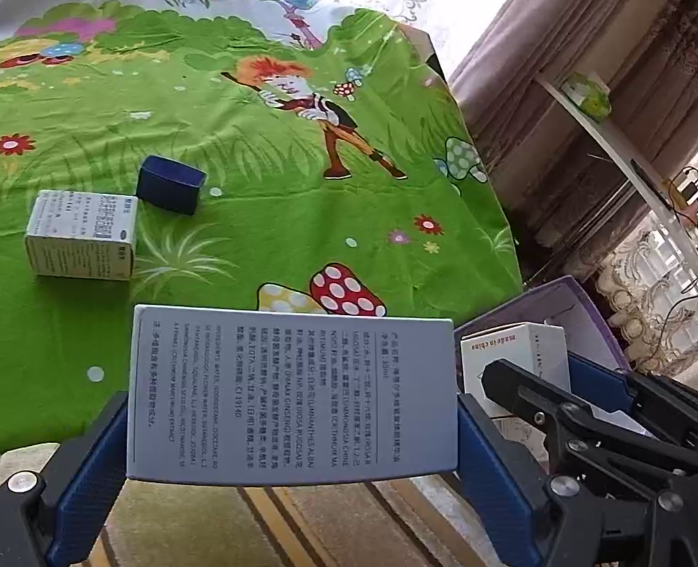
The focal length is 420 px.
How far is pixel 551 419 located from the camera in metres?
0.134

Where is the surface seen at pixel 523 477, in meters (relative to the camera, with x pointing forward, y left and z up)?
(0.080, -0.039, -0.042)

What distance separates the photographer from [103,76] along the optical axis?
36.2 centimetres

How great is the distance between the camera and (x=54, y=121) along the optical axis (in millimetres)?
296

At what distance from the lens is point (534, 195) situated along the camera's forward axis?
1696 mm

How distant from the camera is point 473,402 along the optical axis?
10.8cm

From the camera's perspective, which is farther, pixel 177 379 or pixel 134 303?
pixel 134 303

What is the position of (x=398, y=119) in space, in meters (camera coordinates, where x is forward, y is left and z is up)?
(0.517, -0.069, 0.211)

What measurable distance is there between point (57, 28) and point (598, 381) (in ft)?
2.193

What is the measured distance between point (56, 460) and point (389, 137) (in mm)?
504

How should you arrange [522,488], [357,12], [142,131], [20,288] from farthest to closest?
[357,12]
[142,131]
[20,288]
[522,488]

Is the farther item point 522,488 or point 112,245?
point 112,245

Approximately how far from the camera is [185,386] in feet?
0.283

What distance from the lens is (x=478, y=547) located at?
0.144 meters

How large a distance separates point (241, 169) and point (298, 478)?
318mm

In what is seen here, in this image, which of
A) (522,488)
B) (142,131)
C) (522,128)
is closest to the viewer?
(522,488)

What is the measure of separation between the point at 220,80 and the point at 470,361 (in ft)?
1.386

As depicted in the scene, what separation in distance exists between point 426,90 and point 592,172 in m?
1.328

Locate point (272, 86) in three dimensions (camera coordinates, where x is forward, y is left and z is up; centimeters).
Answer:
(47.9, 9.0, 24.7)

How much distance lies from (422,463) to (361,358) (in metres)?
0.032

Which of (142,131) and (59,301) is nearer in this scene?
(59,301)

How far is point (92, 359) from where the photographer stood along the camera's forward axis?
20.8 cm

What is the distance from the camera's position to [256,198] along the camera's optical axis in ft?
1.129
